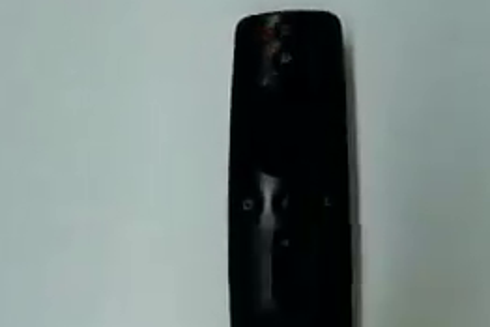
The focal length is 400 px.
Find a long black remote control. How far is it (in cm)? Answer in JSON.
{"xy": [290, 230], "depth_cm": 10.6}
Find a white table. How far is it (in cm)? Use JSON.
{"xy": [19, 202], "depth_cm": 13.1}
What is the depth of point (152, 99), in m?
0.13
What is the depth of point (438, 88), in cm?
13.1
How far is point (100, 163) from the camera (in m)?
0.13
